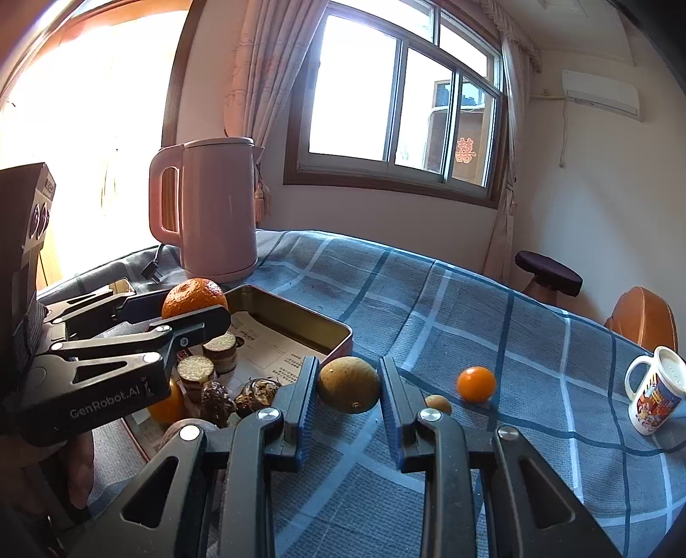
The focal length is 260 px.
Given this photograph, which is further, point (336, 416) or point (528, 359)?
point (528, 359)

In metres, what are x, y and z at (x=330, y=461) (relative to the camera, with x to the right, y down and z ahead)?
(-0.011, 0.119, 0.162)

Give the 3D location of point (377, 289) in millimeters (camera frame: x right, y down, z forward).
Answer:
(45, -9, 368)

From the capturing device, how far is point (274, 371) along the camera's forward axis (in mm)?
238

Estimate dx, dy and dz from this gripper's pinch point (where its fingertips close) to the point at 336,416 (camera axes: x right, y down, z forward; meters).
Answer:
(-0.009, 0.063, 0.072)

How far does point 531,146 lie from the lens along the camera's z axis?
1665mm

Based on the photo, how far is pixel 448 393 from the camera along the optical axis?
0.769 feet

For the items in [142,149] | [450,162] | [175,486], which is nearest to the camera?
[175,486]

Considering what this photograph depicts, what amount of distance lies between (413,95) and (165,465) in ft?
5.91

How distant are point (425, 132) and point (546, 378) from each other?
1661mm

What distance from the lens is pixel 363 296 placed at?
0.36 m

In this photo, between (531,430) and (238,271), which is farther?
(238,271)

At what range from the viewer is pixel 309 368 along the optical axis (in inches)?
4.18

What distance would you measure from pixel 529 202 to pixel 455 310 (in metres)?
2.33

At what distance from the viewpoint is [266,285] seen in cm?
38.4

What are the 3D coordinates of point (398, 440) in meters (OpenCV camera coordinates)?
(0.016, 0.044, 0.070)

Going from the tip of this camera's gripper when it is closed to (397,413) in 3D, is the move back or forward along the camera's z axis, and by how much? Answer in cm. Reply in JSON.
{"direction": "back", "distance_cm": 5.0}

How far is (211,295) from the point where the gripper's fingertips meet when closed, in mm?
93

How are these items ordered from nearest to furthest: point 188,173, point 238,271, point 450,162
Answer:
point 188,173
point 238,271
point 450,162

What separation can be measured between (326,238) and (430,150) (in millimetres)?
1478

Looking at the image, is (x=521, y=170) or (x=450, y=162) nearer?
(x=450, y=162)

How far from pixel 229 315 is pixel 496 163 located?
2.37m

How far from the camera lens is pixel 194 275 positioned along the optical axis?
1.242ft

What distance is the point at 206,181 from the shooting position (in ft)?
1.06

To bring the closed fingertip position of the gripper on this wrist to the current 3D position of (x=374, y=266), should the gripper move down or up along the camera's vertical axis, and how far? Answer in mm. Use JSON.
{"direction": "up", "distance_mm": 80}

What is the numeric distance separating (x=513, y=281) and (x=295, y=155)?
2072mm

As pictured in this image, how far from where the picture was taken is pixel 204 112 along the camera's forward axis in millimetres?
739
